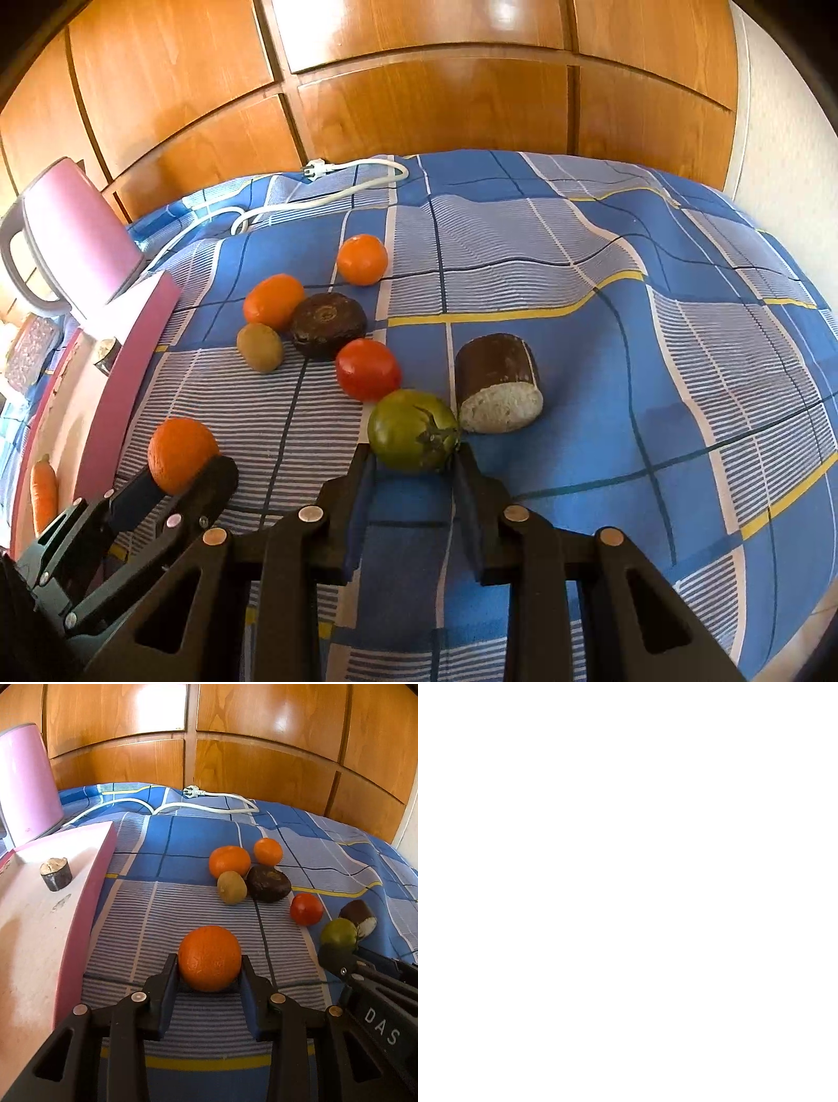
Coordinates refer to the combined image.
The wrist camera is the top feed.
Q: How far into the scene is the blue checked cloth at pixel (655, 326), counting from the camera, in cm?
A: 15.2
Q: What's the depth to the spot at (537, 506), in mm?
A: 106
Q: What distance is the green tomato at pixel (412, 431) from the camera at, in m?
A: 0.110
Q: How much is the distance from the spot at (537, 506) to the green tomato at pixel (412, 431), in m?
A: 0.056
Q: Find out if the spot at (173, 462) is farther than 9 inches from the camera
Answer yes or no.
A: no
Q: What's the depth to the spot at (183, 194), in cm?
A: 38.5
